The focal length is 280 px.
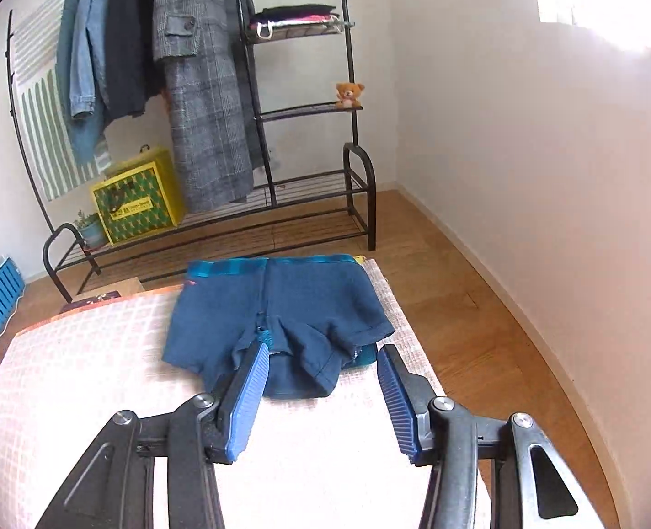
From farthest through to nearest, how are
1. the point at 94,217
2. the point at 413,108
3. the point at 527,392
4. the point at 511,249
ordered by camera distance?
1. the point at 413,108
2. the point at 94,217
3. the point at 511,249
4. the point at 527,392

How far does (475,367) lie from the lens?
67.3cm

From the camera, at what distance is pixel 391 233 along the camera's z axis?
1218 millimetres

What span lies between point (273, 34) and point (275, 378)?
0.903 metres

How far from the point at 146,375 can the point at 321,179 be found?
1.069 metres

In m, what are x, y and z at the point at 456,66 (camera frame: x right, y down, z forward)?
(0.463, -0.705, 0.737)

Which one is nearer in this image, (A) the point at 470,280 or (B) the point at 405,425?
(B) the point at 405,425

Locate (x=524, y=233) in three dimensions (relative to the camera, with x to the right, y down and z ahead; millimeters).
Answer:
(588, -97, 677)

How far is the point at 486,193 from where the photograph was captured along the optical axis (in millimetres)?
822

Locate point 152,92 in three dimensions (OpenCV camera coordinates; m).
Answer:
(-0.483, -0.490, 0.567)

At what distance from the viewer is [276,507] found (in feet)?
0.700

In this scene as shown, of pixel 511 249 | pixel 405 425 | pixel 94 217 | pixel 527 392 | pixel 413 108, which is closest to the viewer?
pixel 405 425

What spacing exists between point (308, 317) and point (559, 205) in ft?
2.216

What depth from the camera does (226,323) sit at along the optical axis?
36.1 cm

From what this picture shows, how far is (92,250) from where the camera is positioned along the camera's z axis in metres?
0.908

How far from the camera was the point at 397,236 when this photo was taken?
120.6 centimetres

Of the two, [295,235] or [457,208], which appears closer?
[457,208]

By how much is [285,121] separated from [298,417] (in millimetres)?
1224

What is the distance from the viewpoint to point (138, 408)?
0.309 meters

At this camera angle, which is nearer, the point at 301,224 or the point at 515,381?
the point at 515,381

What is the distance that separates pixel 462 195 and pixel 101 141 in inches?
54.02

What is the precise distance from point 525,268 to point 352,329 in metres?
0.680

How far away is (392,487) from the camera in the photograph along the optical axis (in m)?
0.225
